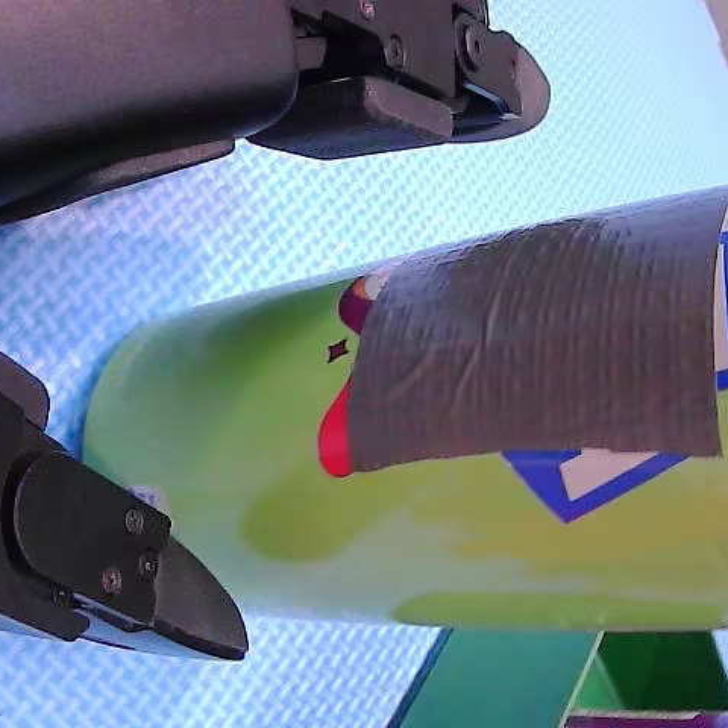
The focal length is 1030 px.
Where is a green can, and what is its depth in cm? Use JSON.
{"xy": [663, 413], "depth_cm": 10.9}
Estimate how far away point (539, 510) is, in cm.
12.0
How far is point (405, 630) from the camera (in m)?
0.243
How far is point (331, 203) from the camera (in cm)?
24.2
